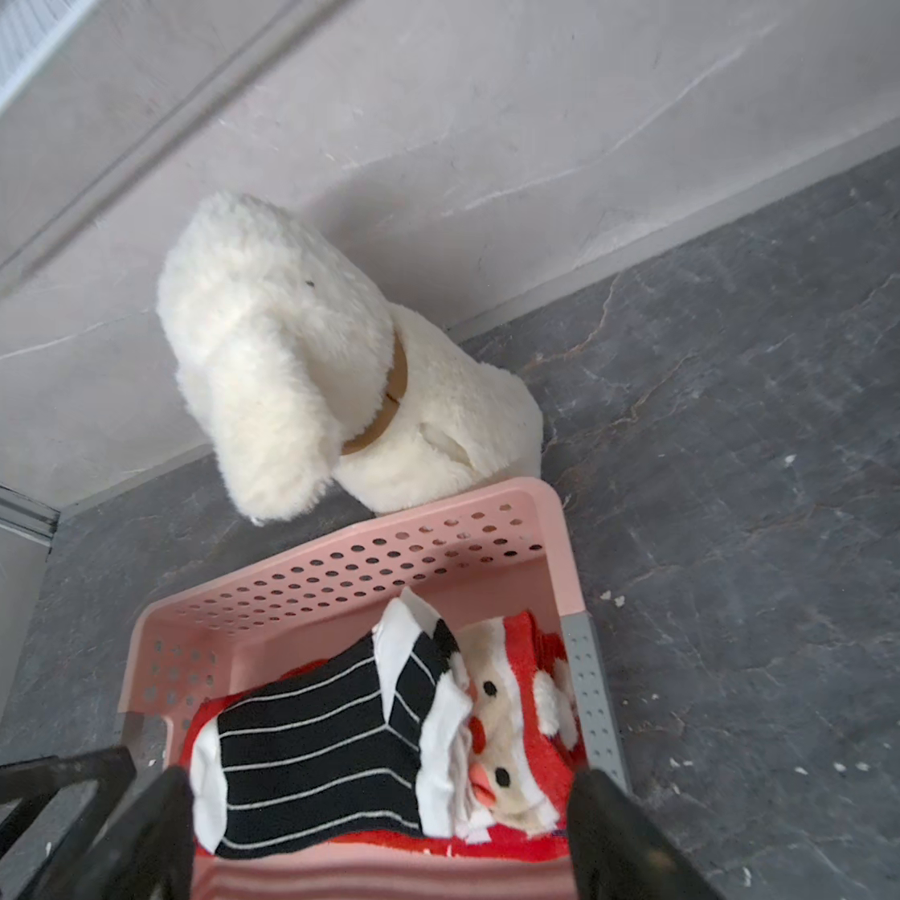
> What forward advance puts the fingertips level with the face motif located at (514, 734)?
101 millimeters forward.
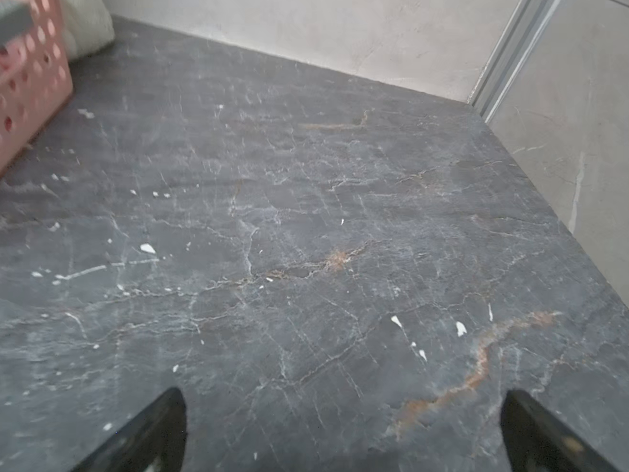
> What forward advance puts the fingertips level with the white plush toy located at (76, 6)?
251 millimeters forward.
